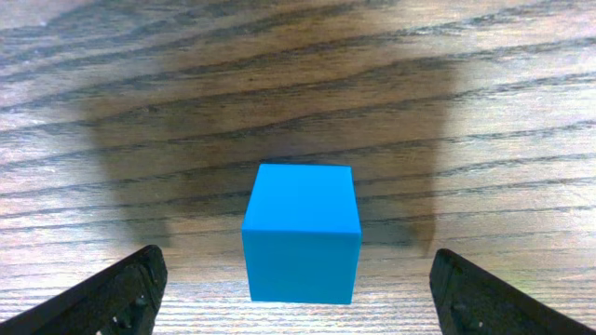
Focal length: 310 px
finger-to-blue cube at (302,232) gap (centimeters): 3.8
